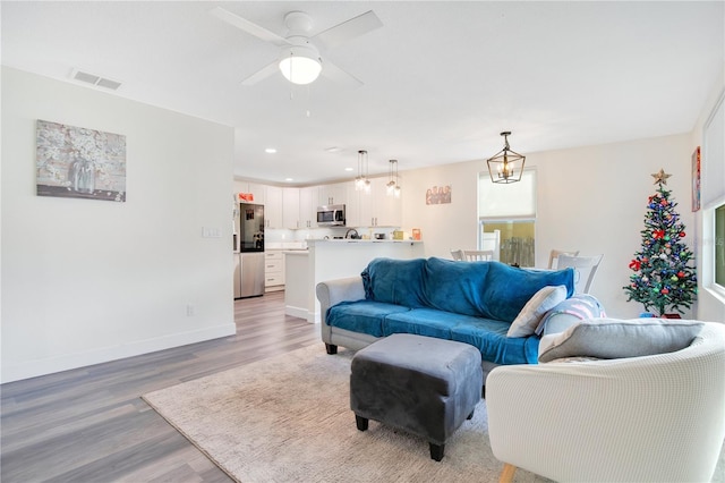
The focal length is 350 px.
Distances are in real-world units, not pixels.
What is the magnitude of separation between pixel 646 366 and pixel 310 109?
133 inches

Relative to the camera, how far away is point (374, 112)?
3719 mm

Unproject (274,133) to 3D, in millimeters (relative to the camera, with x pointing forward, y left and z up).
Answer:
(4426, 1119, 1379)

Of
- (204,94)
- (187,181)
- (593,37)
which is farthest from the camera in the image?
(187,181)

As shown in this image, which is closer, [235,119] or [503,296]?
[503,296]

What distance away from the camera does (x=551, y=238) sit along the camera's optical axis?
5242 mm

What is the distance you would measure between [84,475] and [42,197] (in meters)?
2.36

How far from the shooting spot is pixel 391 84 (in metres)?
3.03

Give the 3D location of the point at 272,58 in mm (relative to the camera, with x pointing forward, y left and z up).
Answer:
(2631, 683, 1387)

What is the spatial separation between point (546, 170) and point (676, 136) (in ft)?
4.87

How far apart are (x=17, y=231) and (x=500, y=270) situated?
403cm

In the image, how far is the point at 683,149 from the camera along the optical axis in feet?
14.1

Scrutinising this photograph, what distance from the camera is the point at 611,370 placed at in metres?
1.14

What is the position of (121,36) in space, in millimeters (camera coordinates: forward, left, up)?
(2305, 1598, 1358)

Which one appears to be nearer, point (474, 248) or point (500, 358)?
point (500, 358)

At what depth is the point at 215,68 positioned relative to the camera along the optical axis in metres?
2.75

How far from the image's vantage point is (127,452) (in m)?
1.88

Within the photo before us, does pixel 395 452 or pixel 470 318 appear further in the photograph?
pixel 470 318

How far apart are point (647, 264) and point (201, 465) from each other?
4841mm

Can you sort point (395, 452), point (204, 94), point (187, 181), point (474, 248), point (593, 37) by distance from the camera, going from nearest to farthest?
point (395, 452) → point (593, 37) → point (204, 94) → point (187, 181) → point (474, 248)

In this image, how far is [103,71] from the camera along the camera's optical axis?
2.80 m

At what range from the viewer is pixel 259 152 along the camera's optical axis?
17.8ft

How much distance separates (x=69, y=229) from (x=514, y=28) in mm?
3854
